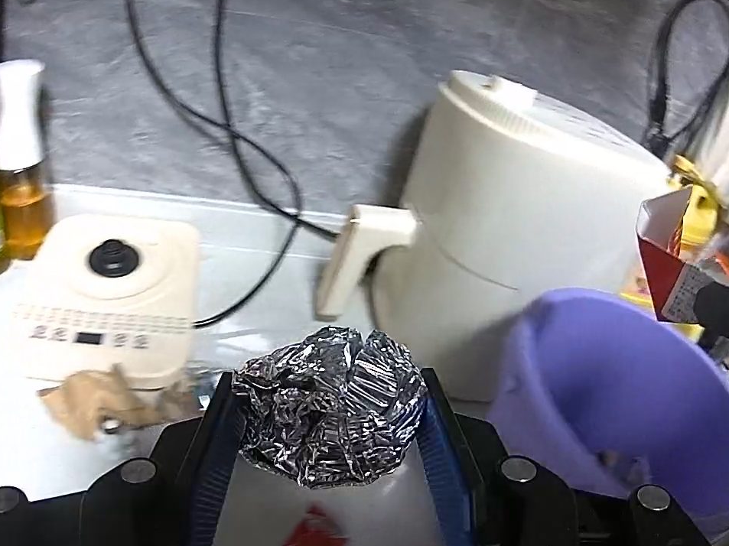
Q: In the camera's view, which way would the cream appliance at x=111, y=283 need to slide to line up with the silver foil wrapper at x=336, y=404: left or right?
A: right
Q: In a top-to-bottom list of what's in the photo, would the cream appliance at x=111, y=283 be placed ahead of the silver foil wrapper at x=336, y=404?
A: yes
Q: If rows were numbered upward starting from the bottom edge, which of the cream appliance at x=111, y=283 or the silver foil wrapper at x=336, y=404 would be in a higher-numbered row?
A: the cream appliance
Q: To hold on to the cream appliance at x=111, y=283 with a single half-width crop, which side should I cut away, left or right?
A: right
